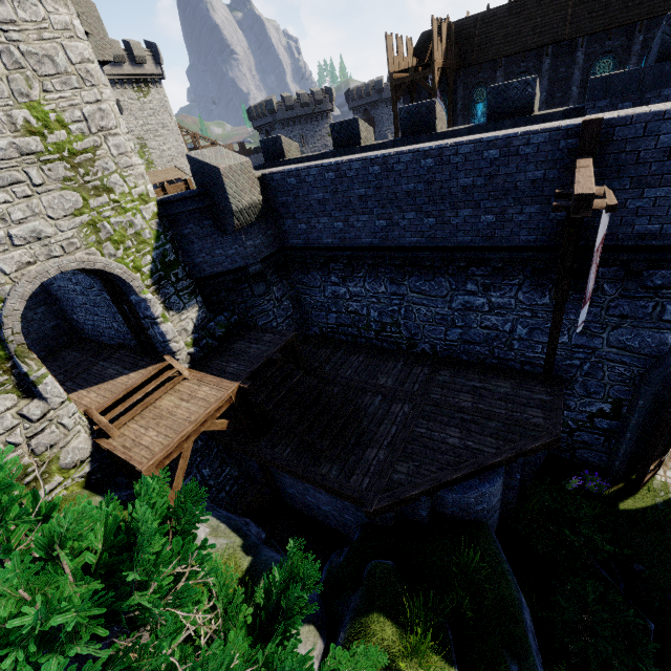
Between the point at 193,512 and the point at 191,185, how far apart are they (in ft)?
47.0

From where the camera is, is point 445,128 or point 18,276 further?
point 445,128

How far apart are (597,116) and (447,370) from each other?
7641 mm

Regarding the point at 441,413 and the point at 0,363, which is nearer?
the point at 0,363

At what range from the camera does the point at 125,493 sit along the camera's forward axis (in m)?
8.84

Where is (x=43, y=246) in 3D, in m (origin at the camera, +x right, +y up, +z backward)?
(-6.83, 2.07, -7.85)

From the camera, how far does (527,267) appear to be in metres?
9.29

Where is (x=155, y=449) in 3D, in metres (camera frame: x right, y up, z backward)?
(-4.43, -2.81, -8.27)

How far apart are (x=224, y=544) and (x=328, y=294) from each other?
898 cm

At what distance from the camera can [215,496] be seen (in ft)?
38.5

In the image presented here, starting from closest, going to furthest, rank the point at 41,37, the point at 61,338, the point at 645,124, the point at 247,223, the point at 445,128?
the point at 645,124 → the point at 41,37 → the point at 247,223 → the point at 445,128 → the point at 61,338

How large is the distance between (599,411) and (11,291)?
16.1 meters

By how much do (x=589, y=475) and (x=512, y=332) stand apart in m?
5.75

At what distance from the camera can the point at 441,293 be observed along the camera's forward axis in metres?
11.0

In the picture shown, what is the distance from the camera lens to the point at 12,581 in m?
1.53

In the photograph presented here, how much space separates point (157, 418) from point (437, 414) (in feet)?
26.4

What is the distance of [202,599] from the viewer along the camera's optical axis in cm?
463

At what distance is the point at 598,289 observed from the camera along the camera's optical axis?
8.76 m

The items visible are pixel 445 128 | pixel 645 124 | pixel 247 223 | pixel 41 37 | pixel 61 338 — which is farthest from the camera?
pixel 61 338

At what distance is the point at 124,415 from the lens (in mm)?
9656

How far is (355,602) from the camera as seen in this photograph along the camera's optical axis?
731 centimetres

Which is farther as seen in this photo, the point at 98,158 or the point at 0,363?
the point at 98,158

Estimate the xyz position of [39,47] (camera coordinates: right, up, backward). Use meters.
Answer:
(-6.47, 6.29, -7.33)
